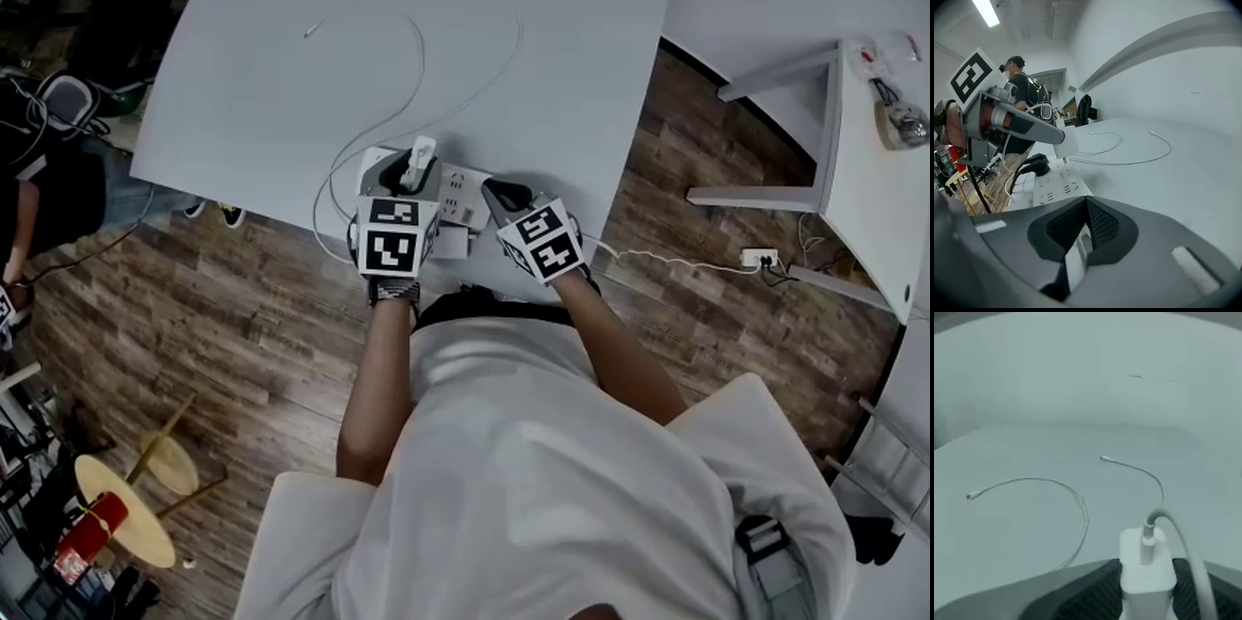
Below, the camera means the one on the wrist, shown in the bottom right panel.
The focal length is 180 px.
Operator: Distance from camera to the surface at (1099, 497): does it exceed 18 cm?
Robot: yes
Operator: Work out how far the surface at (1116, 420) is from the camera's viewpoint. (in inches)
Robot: The camera is 39.1 in from the surface at (1116, 420).
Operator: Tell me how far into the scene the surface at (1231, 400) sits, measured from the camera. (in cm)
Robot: 75.5 cm, roughly.
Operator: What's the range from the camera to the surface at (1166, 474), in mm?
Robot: That's 411 mm.
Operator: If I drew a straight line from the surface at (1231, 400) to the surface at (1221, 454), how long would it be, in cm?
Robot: approx 33.6 cm
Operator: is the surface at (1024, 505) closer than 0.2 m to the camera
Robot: no
